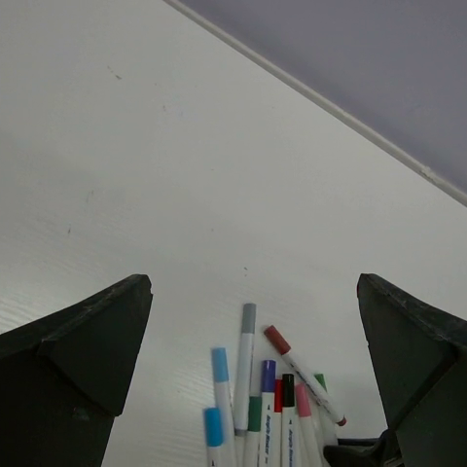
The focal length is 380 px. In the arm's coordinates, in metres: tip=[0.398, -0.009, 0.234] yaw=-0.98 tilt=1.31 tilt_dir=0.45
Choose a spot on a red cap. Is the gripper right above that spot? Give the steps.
Red cap: pixel (272, 335)
Where the gripper would land: (140, 342)
Offset right in the image ≈ 0.129 m
Offset up in the image ≈ 0.015 m
Image right, in the arm's axes = (cos(yaw), sin(yaw)) = (cos(-0.98), sin(-0.98)) = (0.557, -0.830)
Image up, in the arm's axes = (-sin(yaw), cos(yaw)) = (0.830, 0.557)
Move = offset right × image right + offset up × image up = 0.129 × (0.557, -0.830) + 0.015 × (0.830, 0.557) = (0.084, -0.099) m
Target = tip + move = (0.398, -0.009) + (0.084, -0.099) = (0.482, -0.108) m
Distance to move = √(0.084² + (-0.099)²) = 0.130 m
Lined up (within 0.02 m)? 0.130 ≥ 0.02, so no
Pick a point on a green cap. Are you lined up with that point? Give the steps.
Green cap: pixel (256, 401)
Where the gripper would land: (140, 342)
Offset right in the image ≈ 0.111 m
Offset up in the image ≈ -0.048 m
Image right, in the arm's axes = (cos(yaw), sin(yaw)) = (cos(-0.98), sin(-0.98)) = (0.557, -0.830)
Image up, in the arm's axes = (-sin(yaw), cos(yaw)) = (0.830, 0.557)
Move = offset right × image right + offset up × image up = 0.111 × (0.557, -0.830) + (-0.048) × (0.830, 0.557) = (0.022, -0.119) m
Target = tip + move = (0.398, -0.009) + (0.022, -0.119) = (0.420, -0.128) m
Distance to move = √(0.022² + (-0.119)²) = 0.121 m
Lined up (within 0.02 m)? 0.121 ≥ 0.02, so no
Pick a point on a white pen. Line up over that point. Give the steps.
White pen: pixel (219, 354)
Where the gripper would land: (140, 342)
Offset right in the image ≈ 0.071 m
Offset up in the image ≈ -0.007 m
Image right, in the arm's axes = (cos(yaw), sin(yaw)) = (cos(-0.98), sin(-0.98)) = (0.557, -0.830)
Image up, in the arm's axes = (-sin(yaw), cos(yaw)) = (0.830, 0.557)
Move = offset right × image right + offset up × image up = 0.071 × (0.557, -0.830) + (-0.007) × (0.830, 0.557) = (0.034, -0.063) m
Target = tip + move = (0.398, -0.009) + (0.034, -0.063) = (0.432, -0.072) m
Distance to move = √(0.034² + (-0.063)²) = 0.072 m
Lined up already (within 0.02 m)? 0.072 ≥ 0.02, so no
